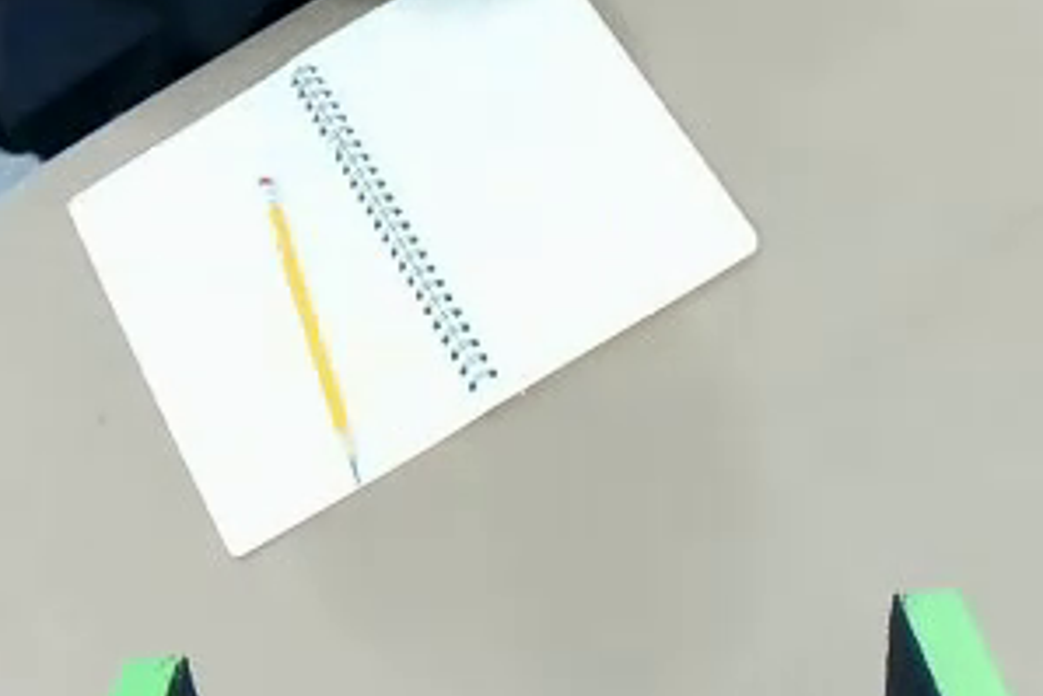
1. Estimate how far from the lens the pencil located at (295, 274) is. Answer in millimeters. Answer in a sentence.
From where the picture was taken, the pencil located at (295, 274) is about 603 mm away.
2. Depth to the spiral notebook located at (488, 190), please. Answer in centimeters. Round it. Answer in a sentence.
The z-distance from the camera to the spiral notebook located at (488, 190) is 60 cm.
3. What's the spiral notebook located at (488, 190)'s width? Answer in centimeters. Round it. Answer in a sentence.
The breadth of the spiral notebook located at (488, 190) is about 28 cm.
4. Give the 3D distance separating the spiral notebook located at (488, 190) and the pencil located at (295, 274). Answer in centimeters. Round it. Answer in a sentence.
The pencil located at (295, 274) lies at a distance from the spiral notebook located at (488, 190) of about 10 cm.
